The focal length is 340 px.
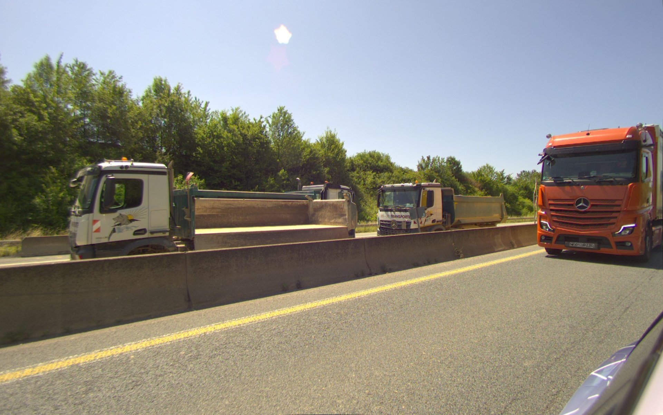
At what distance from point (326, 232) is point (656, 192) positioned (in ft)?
33.0

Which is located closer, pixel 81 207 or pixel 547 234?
pixel 81 207

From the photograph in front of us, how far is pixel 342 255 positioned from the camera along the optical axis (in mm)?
7375

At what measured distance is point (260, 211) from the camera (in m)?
13.3

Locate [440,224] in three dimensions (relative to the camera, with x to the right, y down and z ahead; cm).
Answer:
(490, 88, 1479)

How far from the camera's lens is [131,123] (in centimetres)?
2948

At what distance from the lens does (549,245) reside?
10.4m

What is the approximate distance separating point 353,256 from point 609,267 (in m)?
6.47

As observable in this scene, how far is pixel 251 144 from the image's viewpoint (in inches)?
1404

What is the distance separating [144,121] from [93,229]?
26550mm

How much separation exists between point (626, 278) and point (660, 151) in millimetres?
5807

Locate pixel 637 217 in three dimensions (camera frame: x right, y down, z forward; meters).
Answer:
(8.09, 0.34, 8.95)

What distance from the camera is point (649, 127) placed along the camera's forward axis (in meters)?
10.2

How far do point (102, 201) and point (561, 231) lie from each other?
40.6 feet

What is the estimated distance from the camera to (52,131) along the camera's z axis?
28519 mm

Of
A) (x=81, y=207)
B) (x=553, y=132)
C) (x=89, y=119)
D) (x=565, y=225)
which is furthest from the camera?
(x=89, y=119)

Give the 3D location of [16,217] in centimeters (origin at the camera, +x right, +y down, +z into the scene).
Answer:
(-1947, 83, 2145)

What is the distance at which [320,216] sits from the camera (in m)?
14.4

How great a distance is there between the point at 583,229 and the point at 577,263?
112 centimetres

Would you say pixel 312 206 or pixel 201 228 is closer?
pixel 201 228

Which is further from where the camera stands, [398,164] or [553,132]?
[398,164]

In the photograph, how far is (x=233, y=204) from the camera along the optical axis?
41.3 ft

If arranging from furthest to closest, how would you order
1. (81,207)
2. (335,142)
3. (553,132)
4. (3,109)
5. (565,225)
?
1. (335,142)
2. (3,109)
3. (553,132)
4. (565,225)
5. (81,207)
